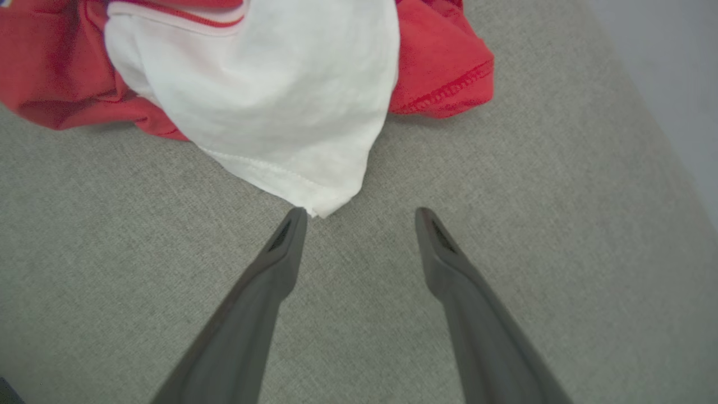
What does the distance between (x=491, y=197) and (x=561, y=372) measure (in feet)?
0.438

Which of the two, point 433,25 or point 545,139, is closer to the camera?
point 433,25

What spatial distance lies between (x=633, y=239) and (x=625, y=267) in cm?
2.2

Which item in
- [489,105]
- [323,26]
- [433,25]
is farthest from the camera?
[489,105]

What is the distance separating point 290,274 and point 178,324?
0.362 feet

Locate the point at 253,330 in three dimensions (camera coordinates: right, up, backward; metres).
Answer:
(-0.026, -0.032, -0.066)

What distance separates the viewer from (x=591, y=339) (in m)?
0.186

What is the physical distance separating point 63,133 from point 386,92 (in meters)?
0.175

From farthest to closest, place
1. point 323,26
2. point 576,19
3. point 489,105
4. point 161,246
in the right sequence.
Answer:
point 576,19
point 489,105
point 161,246
point 323,26

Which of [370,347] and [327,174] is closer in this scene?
[327,174]

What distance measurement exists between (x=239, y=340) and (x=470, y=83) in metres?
0.143

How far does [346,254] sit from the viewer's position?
158 millimetres

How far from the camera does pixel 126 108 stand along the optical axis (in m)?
0.127

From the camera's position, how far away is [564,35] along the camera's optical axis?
0.635 feet

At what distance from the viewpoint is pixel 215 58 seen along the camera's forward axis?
110 mm

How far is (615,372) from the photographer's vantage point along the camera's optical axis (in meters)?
0.191

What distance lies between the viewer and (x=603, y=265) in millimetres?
189

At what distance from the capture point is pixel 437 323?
16.6cm

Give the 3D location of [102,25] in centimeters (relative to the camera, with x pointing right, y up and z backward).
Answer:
(-10.9, 7.5, -10.9)

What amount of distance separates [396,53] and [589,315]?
0.217 m

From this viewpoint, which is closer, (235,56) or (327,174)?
(235,56)

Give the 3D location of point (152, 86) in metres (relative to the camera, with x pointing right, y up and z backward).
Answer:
(-0.082, 0.045, -0.106)

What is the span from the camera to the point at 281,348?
0.154 meters
